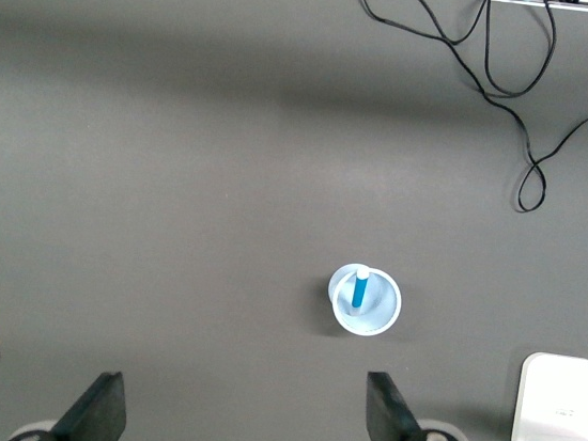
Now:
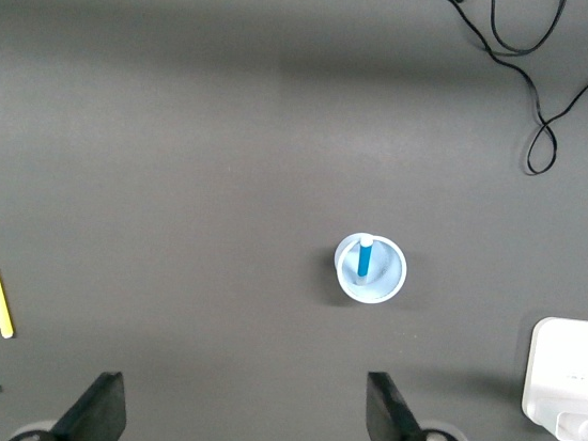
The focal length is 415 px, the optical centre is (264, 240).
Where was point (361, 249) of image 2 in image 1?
[357, 281]
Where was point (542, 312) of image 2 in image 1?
[531, 347]
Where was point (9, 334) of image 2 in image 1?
out of view
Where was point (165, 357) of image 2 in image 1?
[153, 384]
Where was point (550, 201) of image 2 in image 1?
[539, 238]
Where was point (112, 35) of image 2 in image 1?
[115, 59]
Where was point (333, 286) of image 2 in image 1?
[326, 316]
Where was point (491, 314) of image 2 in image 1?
[482, 348]
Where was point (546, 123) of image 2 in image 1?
[536, 163]
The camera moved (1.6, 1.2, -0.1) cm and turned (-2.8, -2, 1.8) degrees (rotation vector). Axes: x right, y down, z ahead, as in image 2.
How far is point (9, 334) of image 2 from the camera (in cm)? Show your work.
Same point in image 1: out of view, so can't triangulate
Depth by eye ≈ 67.3 cm
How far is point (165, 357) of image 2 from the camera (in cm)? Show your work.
Same point in image 1: (153, 384)
Lens distortion: small
Without the rotation = (153, 384) rotated by (2.8, 2, -1.8) degrees = (174, 364)
Disparity in x = 174 - 165 = 9 px, too small to triangulate
Depth by eye ≈ 67.0 cm
